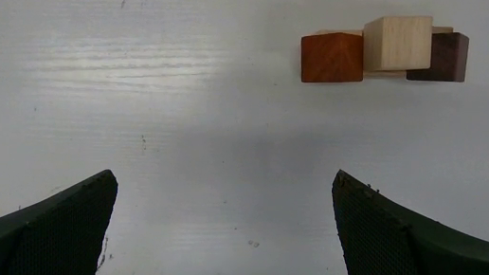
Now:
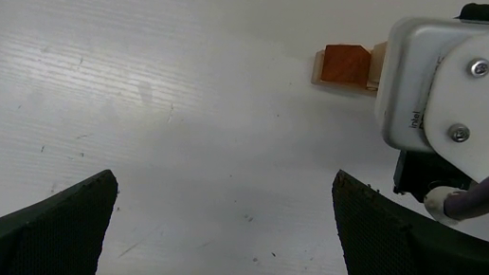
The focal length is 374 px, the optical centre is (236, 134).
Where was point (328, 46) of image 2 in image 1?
[304, 39]
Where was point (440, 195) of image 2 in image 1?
moved
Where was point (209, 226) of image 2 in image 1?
[212, 258]
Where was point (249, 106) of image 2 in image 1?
[231, 121]
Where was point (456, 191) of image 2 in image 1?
moved
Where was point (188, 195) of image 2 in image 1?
[182, 230]
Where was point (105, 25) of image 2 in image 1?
[52, 63]
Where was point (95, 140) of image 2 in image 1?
hidden
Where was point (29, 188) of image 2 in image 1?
hidden
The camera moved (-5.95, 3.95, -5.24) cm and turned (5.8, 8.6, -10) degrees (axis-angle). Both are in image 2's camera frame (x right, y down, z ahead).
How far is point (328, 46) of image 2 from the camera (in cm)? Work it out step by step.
In image 1: (304, 39)
Lens distortion: small
Without the rotation = (304, 39) rotated by (-5.8, -8.6, 10) degrees = (258, 88)
Parallax in x = 258 − 328 = -70 px
Pixels from centre = 258 − 236 = 22 px
Depth = (focal length × move right − pixels from centre × move ahead) / parallax = (374 × (-5.95) − 22 × (-5.24)) / (-70) = (-2225.3 − (-115.28)) / (-70) = -2110.02 / (-70) = 30.1 cm
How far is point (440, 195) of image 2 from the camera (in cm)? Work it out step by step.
In image 1: it moved, so can't triangulate
Estimated depth ≈ 11.0 cm
